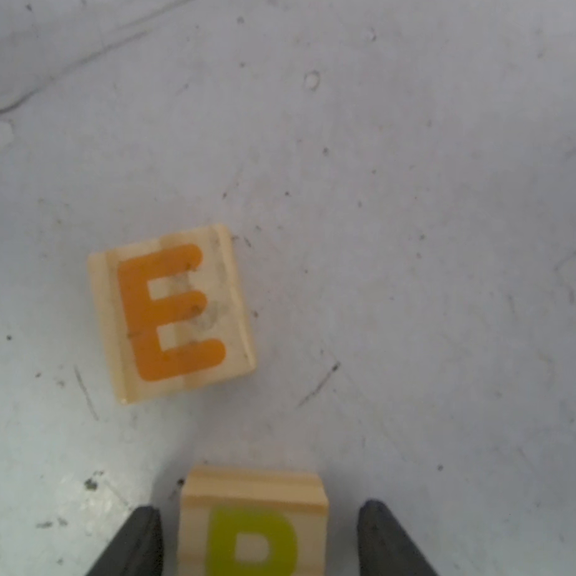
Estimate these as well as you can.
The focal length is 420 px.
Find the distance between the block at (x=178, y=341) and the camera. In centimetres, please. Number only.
8.5

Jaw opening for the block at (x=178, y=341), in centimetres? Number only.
2.9

